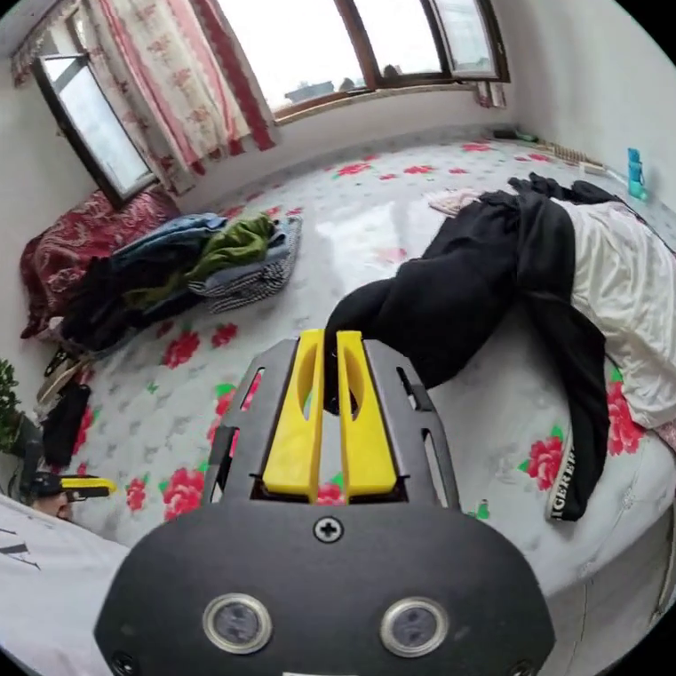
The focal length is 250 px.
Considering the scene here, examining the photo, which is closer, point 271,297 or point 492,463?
point 492,463

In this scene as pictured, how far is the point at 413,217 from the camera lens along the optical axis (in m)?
0.608

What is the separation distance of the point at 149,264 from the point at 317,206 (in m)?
0.582

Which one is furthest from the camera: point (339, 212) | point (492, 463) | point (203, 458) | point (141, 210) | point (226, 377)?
point (141, 210)

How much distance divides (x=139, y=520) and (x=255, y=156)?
1619 millimetres

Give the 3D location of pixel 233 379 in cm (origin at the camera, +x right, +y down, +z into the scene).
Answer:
(-19.2, 7.7, 42.8)

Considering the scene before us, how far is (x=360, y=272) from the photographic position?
0.518 metres

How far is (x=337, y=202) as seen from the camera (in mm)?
788

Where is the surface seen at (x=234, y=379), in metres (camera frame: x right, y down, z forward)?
(-0.187, 0.077, 0.427)

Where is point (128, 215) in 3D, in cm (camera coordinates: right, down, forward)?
(-114.6, -68.3, 97.1)

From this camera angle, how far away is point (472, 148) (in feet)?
2.973

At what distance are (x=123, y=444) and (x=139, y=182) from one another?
149.4 centimetres

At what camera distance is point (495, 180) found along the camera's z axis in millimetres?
660

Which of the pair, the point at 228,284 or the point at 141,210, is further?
the point at 141,210

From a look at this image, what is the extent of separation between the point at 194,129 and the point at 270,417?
161.7 centimetres

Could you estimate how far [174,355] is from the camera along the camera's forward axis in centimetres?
52.7

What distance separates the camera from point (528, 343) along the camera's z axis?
0.318 meters

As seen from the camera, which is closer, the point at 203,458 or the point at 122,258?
the point at 203,458

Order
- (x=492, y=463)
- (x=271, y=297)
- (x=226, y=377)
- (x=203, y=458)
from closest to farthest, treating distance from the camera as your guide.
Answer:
(x=492, y=463) → (x=203, y=458) → (x=226, y=377) → (x=271, y=297)

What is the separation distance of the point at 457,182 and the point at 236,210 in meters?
0.983

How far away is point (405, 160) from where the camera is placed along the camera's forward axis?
93.3 cm

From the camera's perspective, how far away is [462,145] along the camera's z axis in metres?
0.962

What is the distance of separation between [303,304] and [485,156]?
42.16 inches
